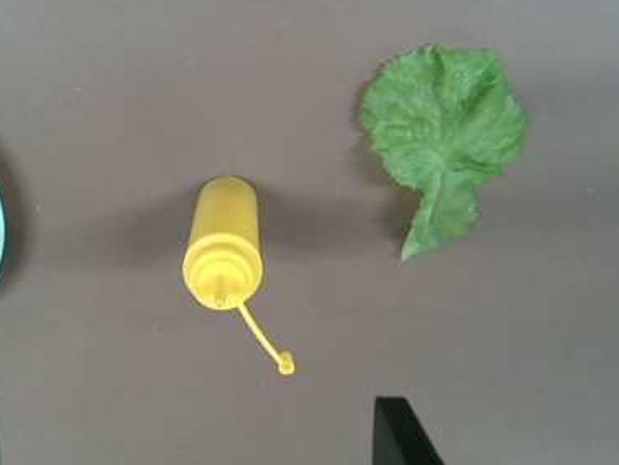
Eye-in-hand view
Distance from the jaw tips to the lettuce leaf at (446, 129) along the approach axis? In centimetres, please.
32.5
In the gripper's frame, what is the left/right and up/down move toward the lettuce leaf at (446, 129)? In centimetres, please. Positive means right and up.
(+17.3, +5.9)
